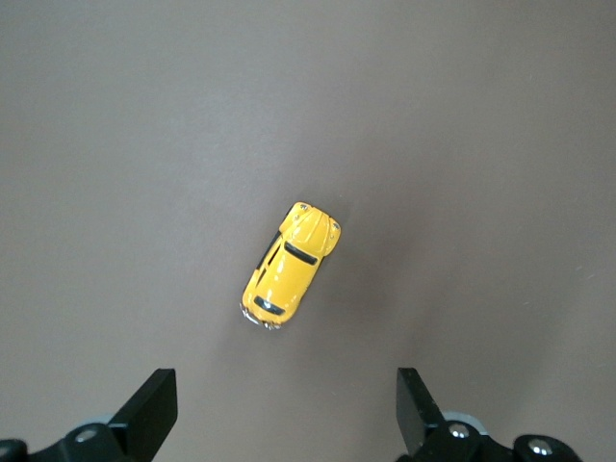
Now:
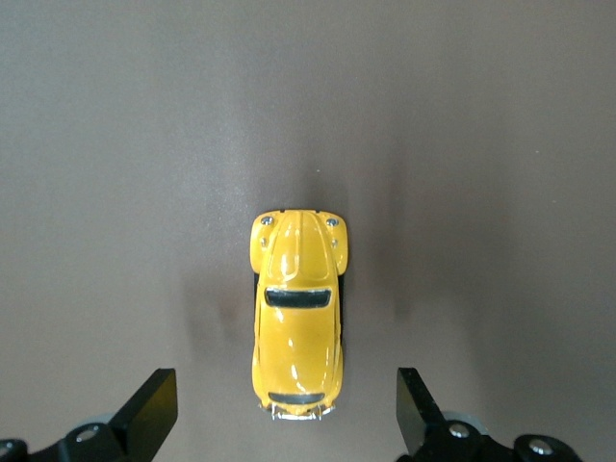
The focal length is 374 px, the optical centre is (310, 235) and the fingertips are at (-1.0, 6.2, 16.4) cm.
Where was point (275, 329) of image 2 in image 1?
[280, 264]
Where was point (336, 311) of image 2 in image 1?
[314, 271]
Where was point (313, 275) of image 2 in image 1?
[313, 247]
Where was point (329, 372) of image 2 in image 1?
[293, 302]
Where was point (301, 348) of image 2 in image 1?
[288, 280]
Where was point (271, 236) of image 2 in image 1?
[302, 216]
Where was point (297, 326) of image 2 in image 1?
[292, 268]
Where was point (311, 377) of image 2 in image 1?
[284, 298]
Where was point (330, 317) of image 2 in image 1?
[311, 272]
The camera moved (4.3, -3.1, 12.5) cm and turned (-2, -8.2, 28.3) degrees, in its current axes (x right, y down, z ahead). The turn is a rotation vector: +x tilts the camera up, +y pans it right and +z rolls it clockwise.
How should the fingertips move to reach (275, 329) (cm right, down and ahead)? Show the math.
Same point in image 1: (280, 264)
Lens distortion: small
Corrected for the turn = (280, 264) rotated by (2, 8.2, -28.3) degrees = (346, 249)
Shift in y = 249 − 329 = -80 px
Pixels from centre = 249 − 235 = 14 px
Depth = (focal length × move down − pixels from centre × move ahead) ÷ shift = (374 × (-3.1) − 14 × 12.5) ÷ (-80) = (-1159.4 − 175) ÷ (-80) = -1334.4 ÷ (-80) = 16.7 cm
Right of the camera = (x − centre x) × depth ÷ focal length = (275 − 310) × 16.7 ÷ 374 = -1.6 cm
Down from the camera = (y − centre y) × depth ÷ focal length = (329 − 235) × 16.7 ÷ 374 = 4.2 cm
Offset = (right, down, depth) − fingertips = (-1.6, 4.2, 16.7) − (-1.0, 6.2, 16.4) = (-0.6, -2.0, 0.3) cm
If I closed now, would that point be between the fingertips? no
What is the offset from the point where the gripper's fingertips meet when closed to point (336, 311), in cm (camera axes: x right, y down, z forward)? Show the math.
Same point in image 1: (314, 271)
Lens distortion: small
Corrected for the turn = (314, 271) rotated by (2, 8.2, -28.3) degrees = (379, 239)
Shift in y = 239 − 311 = -72 px
Pixels from centre = 239 − 235 = 4 px
Depth = (focal length × move down − pixels from centre × move ahead) ÷ shift = (374 × (-3.1) − 4 × 12.5) ÷ (-72) = (-1159.4 − 50) ÷ (-72) = -1209.4 ÷ (-72) = 16.8 cm
Right of the camera = (x − centre x) × depth ÷ focal length = (336 − 310) × 16.8 ÷ 374 = 1.2 cm
Down from the camera = (y − centre y) × depth ÷ focal length = (311 − 235) × 16.8 ÷ 374 = 3.4 cm
Offset = (right, down, depth) − fingertips = (1.2, 3.4, 16.8) − (-1.0, 6.2, 16.4) = (2.2, -2.8, 0.4) cm
If I closed now, would that point be between the fingertips? no
